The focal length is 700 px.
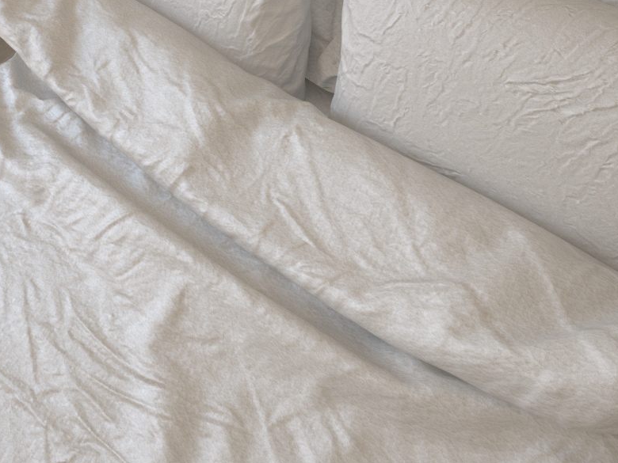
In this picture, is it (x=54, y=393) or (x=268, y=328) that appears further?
(x=54, y=393)

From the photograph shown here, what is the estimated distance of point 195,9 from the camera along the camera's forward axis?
3.29 feet

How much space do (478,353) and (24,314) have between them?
1.89 ft

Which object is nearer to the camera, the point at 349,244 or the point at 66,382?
the point at 349,244

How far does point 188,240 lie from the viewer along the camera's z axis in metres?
0.90

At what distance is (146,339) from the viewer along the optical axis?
0.83 metres

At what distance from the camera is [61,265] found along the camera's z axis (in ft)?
3.08

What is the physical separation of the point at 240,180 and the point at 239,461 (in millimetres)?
325

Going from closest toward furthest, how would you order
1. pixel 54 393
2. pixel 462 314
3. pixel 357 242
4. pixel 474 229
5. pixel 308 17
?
pixel 462 314
pixel 474 229
pixel 357 242
pixel 54 393
pixel 308 17

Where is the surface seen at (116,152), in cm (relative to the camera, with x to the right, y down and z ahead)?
(-28, -12, 102)

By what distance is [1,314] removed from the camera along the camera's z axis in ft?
3.01

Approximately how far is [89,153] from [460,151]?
548 mm

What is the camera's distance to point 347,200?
0.81 metres

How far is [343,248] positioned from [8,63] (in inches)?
27.5

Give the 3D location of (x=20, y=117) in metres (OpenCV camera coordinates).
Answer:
(-0.44, -0.17, 1.06)

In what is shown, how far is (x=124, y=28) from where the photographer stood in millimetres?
997

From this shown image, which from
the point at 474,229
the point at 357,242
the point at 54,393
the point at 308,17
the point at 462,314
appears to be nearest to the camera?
the point at 462,314

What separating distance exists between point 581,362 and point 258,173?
435mm

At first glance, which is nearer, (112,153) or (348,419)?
(348,419)

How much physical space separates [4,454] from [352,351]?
0.41 m

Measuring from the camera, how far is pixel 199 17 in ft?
3.29

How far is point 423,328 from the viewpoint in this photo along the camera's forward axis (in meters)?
0.70

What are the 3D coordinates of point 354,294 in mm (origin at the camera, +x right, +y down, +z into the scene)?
(48, 65, 756)
